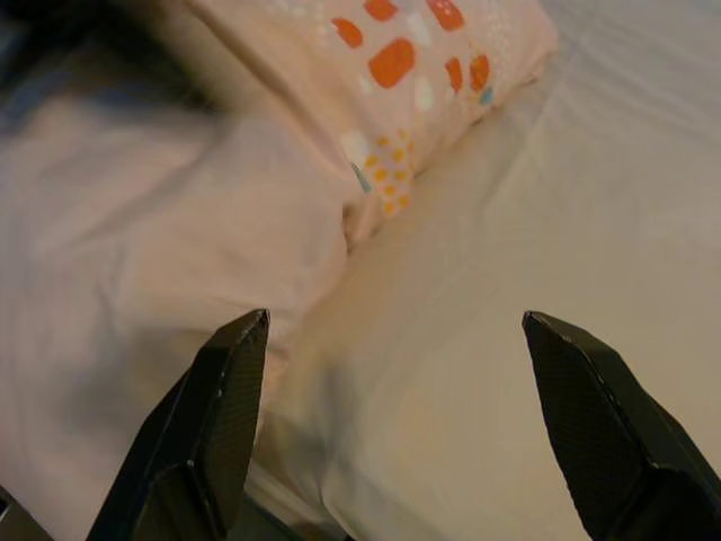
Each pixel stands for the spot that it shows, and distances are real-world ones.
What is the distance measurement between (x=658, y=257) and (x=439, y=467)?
223 millimetres

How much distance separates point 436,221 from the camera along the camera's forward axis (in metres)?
0.34

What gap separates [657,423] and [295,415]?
193mm

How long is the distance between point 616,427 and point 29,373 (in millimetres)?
194

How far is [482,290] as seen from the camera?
309 millimetres

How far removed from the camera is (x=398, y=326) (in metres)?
0.28

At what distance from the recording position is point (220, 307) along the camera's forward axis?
0.667 feet

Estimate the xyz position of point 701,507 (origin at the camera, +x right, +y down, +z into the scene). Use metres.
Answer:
(0.047, 0.033, 0.064)

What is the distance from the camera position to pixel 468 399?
25.7cm

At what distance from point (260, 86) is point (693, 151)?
0.40 metres

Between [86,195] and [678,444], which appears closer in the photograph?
[678,444]

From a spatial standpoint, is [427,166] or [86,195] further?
[427,166]

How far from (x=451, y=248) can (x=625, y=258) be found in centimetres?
12.4

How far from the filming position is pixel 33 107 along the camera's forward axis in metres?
0.21

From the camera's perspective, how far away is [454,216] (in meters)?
0.34

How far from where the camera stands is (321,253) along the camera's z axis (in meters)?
0.24

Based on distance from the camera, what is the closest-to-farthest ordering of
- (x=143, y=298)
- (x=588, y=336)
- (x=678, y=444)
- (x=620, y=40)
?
(x=678, y=444) → (x=588, y=336) → (x=143, y=298) → (x=620, y=40)

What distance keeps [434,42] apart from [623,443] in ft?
0.97

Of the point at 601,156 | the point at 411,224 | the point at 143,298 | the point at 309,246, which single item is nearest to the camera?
the point at 143,298

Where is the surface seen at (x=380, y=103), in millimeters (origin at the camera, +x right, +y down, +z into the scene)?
(12, -100, 282)

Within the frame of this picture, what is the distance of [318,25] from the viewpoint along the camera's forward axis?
0.882ft

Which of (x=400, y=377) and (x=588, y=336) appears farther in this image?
(x=400, y=377)

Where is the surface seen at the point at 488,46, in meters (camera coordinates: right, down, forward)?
(0.102, -0.174, 0.365)
